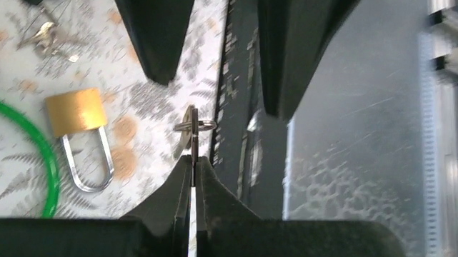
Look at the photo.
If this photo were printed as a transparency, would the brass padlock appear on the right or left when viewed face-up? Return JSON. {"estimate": "left"}
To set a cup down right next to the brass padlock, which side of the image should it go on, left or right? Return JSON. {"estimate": "left"}
